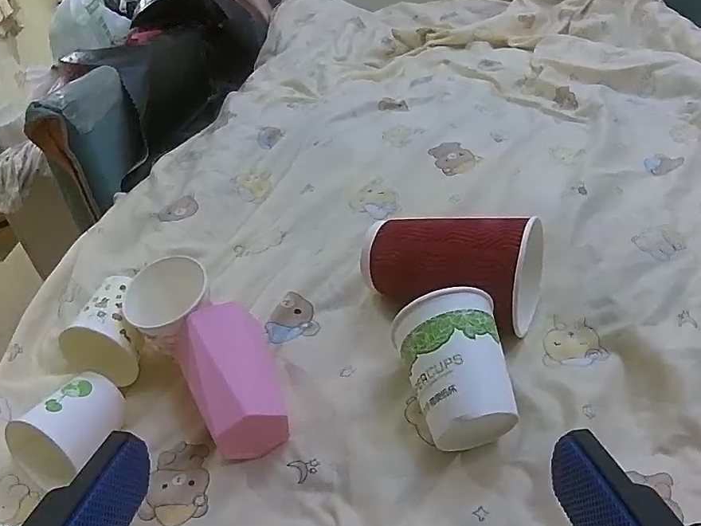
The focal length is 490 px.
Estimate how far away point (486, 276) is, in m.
0.312
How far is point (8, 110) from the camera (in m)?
0.830
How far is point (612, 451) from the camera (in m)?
0.258
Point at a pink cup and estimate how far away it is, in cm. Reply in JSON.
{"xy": [221, 354], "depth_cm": 31.2}
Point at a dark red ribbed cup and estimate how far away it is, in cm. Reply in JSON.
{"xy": [411, 260], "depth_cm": 35.1}
